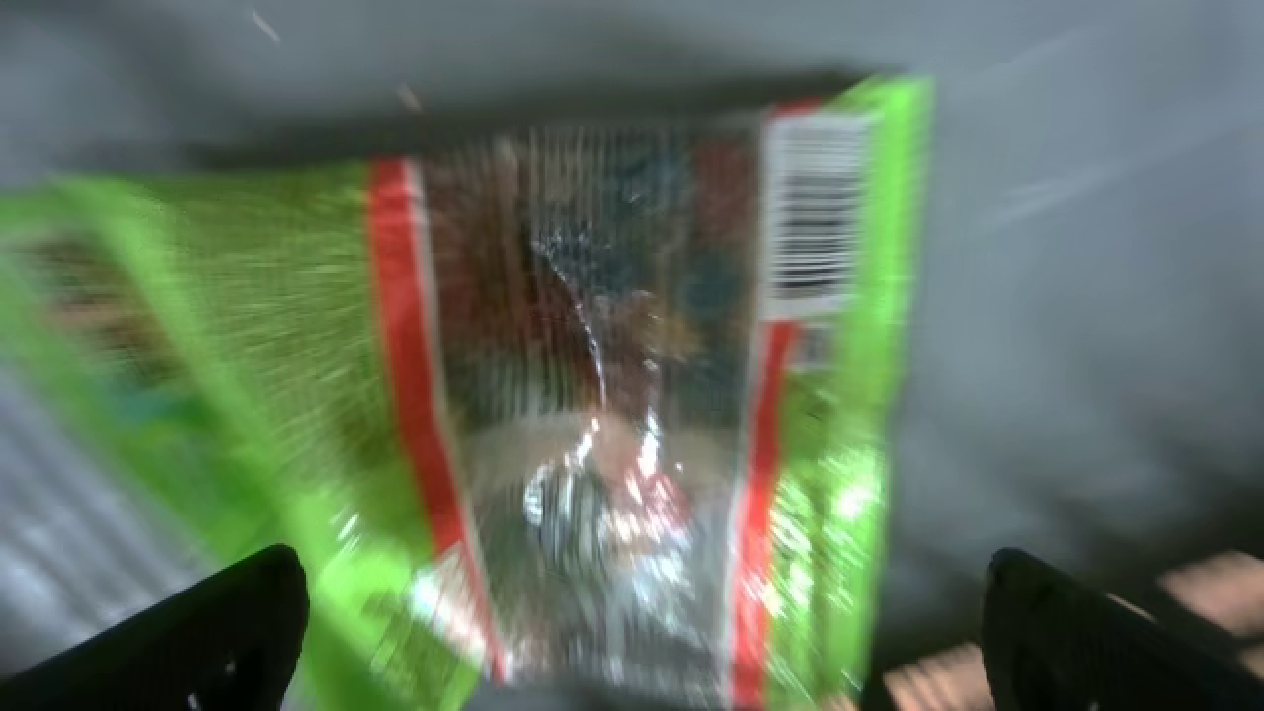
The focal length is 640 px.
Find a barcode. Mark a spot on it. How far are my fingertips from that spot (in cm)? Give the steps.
Where the fingertips would meet: pixel (629, 584), depth ≈ 9.5 cm
Barcode: pixel (818, 141), depth ≈ 12.5 cm
Ahead = object depth - fingertip depth = 12.5 - 9.5 = 3.0 cm
Right of the fingertips ≈ 3.7 cm
Down from the fingertips ≈ -7.6 cm
Straight-line distance = √(ahead² + right² + down²) = √(3.0² + 3.7² + (-7.6)²) = 9.0 cm
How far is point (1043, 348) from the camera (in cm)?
15.1
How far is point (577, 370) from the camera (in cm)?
14.0
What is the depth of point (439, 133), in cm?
13.7
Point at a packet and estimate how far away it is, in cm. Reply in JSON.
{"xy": [528, 342], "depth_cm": 14.0}
